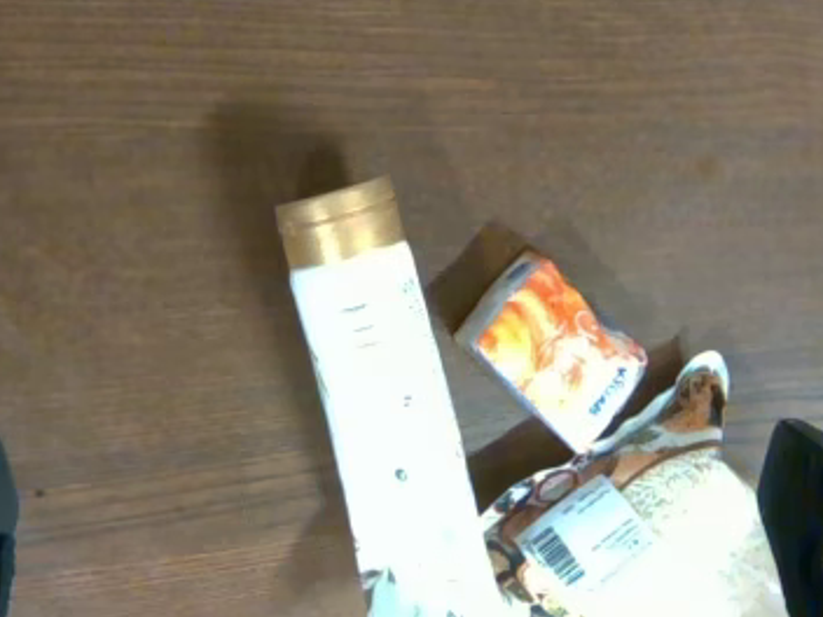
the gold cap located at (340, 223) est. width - 26 mm.
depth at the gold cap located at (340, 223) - 287 mm.
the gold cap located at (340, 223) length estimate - 45 mm.
